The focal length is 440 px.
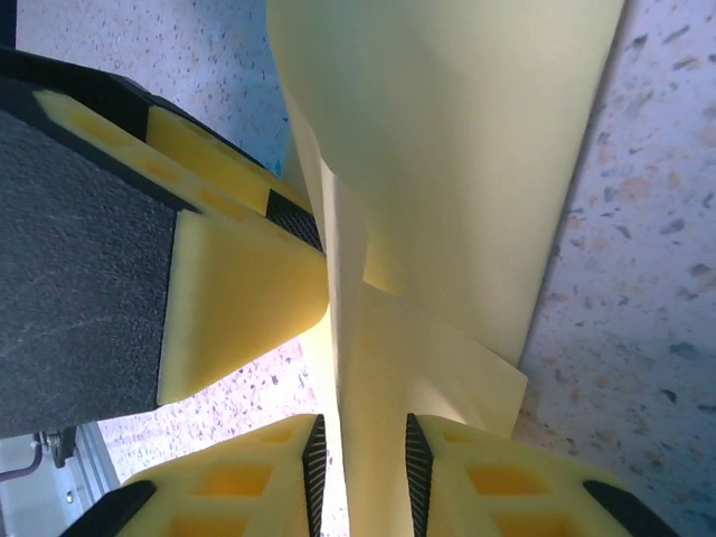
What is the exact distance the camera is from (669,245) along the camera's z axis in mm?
73

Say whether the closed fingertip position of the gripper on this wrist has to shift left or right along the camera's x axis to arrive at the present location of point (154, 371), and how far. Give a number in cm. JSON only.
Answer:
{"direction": "left", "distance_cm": 3.6}

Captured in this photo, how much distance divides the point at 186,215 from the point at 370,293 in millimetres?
62

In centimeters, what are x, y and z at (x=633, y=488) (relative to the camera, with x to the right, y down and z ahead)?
(5.0, 3.9, 7.8)

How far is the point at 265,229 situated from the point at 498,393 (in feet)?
0.196

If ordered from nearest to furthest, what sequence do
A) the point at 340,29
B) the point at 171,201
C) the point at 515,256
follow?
the point at 171,201 < the point at 515,256 < the point at 340,29

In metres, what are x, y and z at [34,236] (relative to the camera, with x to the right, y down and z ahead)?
(-0.048, -0.005, 0.064)

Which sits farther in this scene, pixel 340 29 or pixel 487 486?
pixel 340 29

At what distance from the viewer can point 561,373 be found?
0.086m

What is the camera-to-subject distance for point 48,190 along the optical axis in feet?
0.203

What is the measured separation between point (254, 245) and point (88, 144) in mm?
29

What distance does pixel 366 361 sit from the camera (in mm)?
116

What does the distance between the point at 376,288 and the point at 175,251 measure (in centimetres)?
6.2

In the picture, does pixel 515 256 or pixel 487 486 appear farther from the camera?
pixel 515 256

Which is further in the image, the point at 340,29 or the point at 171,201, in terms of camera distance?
the point at 340,29

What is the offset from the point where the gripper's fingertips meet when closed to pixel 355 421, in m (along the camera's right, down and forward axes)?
(-0.003, 0.005, 0.025)

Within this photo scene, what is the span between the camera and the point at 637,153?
0.247ft

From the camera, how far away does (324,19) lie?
12.7 centimetres

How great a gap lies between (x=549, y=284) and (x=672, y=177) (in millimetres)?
28

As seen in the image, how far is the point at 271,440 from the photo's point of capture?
7.6cm

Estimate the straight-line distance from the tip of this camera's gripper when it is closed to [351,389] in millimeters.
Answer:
24

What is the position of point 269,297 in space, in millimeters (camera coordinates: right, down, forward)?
(-17, 5, 84)

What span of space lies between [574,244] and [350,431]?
7.4 centimetres

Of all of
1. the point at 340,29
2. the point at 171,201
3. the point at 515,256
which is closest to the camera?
the point at 171,201

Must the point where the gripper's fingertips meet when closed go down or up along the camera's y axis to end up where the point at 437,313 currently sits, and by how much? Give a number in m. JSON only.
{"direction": "up", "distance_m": 0.025}

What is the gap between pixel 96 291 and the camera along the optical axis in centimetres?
6.7

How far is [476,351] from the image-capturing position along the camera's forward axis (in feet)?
0.320
